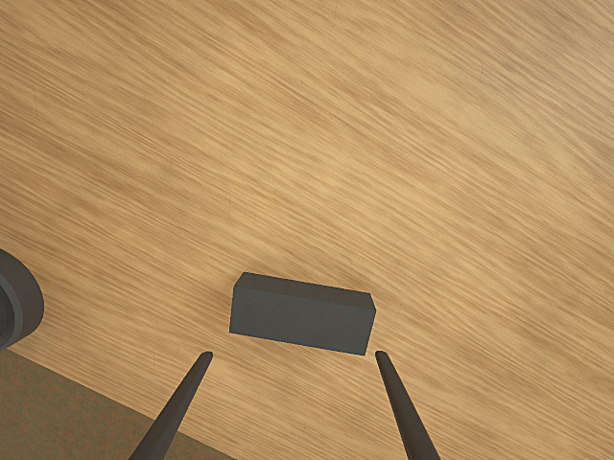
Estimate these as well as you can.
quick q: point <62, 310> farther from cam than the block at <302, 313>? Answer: Yes.
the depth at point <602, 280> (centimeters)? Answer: 19.9 centimeters.
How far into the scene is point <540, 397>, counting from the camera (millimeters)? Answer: 227 millimeters.
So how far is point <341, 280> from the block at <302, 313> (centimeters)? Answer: 4.0 centimeters.
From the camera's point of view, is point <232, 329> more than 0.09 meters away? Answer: Yes.
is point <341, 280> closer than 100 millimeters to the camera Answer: No.
